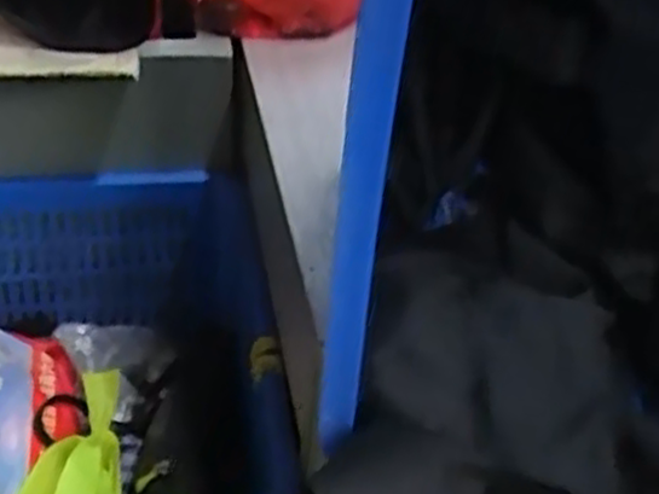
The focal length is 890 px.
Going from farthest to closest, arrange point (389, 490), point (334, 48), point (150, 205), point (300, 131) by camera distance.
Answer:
1. point (150, 205)
2. point (334, 48)
3. point (300, 131)
4. point (389, 490)

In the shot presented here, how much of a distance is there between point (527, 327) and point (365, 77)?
19.2cm

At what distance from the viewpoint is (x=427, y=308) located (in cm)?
50.2

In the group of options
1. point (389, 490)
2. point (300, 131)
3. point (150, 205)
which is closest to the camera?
point (389, 490)

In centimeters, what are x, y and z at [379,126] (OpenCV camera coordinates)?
(2.1, -5.3, 38.8)

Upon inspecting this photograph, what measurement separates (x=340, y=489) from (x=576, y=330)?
18.2cm

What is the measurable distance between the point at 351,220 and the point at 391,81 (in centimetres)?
7.2

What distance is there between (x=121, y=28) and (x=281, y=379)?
0.343 m

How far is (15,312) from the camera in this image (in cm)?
95.3

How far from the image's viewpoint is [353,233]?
16.47 inches

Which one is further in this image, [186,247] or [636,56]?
[186,247]

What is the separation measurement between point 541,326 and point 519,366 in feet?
0.092

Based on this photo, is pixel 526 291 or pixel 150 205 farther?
pixel 150 205

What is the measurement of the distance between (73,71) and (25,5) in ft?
0.274

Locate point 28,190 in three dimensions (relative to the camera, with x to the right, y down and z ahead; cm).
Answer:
(-29.6, -5.6, 85.9)

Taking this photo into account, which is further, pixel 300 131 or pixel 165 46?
pixel 165 46

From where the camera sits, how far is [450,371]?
1.534ft

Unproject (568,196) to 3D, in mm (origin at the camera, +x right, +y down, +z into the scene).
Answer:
(138, -30, 525)

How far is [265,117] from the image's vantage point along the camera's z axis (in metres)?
0.750

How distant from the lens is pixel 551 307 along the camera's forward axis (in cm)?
50.9

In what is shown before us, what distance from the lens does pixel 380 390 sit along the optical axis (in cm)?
45.3

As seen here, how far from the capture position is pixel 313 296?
1.936 feet

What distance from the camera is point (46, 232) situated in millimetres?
903
